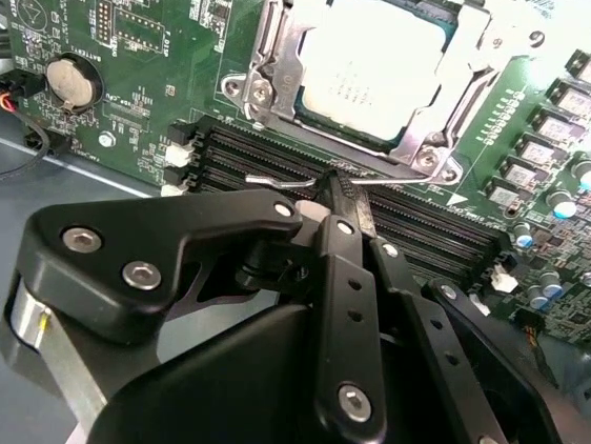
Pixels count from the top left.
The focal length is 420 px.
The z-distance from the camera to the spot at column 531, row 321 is 20.3 centimetres.
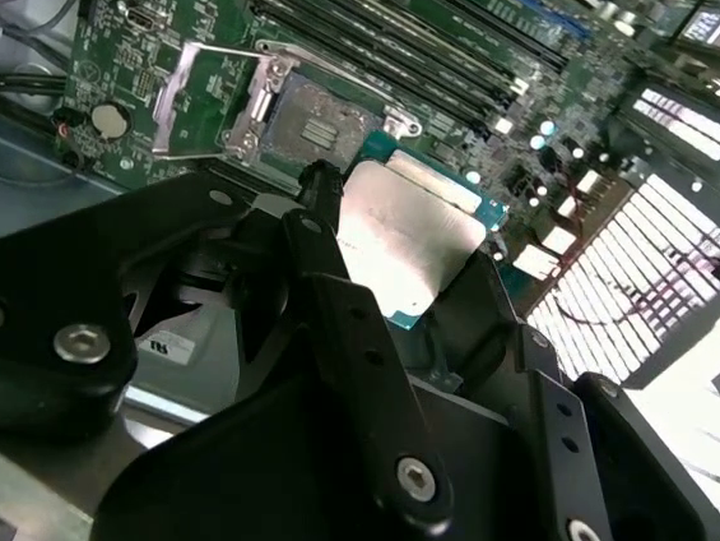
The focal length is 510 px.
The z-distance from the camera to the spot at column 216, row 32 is 27.2 centimetres.
